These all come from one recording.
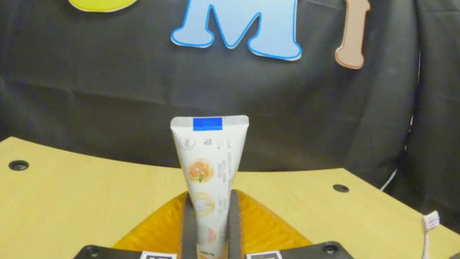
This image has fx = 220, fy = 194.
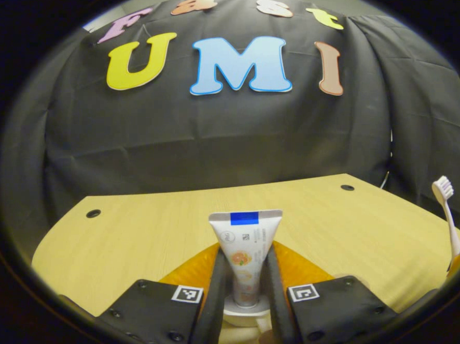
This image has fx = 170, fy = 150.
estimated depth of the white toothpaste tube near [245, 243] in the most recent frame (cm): 10
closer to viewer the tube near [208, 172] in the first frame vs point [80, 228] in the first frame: tube near [208, 172] in the first frame
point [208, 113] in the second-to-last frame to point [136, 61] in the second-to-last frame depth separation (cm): 8
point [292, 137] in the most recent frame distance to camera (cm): 57
